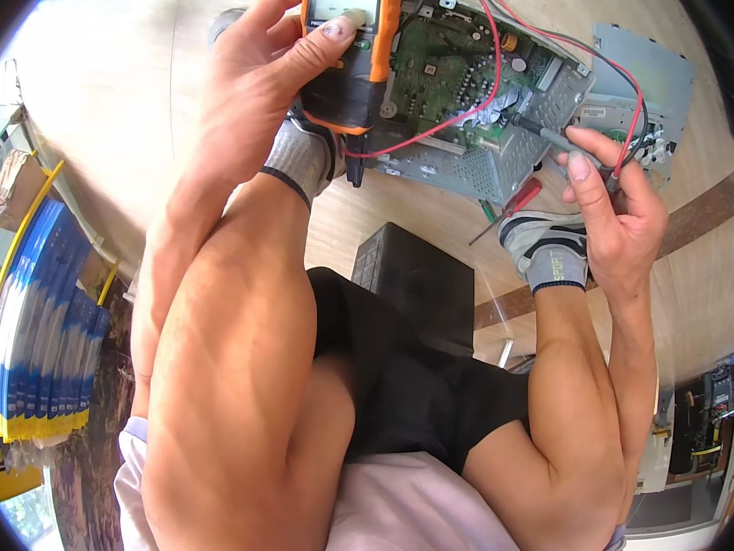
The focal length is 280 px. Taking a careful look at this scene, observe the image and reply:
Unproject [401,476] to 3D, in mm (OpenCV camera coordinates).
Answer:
(31, 179, 203)

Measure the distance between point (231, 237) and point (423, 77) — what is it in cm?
24.7

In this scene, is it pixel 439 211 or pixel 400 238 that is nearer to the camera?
pixel 439 211

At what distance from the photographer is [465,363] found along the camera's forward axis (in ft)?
1.303

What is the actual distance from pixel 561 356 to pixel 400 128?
0.307 m

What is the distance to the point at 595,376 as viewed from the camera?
0.672 feet

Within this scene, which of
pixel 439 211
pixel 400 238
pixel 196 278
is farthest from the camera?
pixel 400 238

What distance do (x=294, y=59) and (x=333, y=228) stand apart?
42.2cm

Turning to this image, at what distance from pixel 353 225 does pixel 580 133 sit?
1.407ft

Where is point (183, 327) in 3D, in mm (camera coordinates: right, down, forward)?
(-103, 28, 131)

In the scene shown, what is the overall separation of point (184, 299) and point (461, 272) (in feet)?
1.663

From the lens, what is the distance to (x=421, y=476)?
200mm

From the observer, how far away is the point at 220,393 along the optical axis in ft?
0.411

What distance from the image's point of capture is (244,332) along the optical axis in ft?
0.486

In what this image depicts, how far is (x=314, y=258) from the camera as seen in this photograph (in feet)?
2.173

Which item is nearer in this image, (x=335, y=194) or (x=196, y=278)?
(x=196, y=278)

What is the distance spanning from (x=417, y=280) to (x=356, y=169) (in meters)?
0.281

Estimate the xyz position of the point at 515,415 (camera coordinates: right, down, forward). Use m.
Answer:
(0.197, 0.184, 0.301)

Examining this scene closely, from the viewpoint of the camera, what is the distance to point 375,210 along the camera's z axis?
479 mm

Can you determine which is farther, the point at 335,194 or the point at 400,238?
the point at 400,238

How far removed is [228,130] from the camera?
0.116m

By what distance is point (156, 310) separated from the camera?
0.178 m

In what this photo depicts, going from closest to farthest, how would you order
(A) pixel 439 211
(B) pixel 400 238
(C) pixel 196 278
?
(C) pixel 196 278 → (A) pixel 439 211 → (B) pixel 400 238
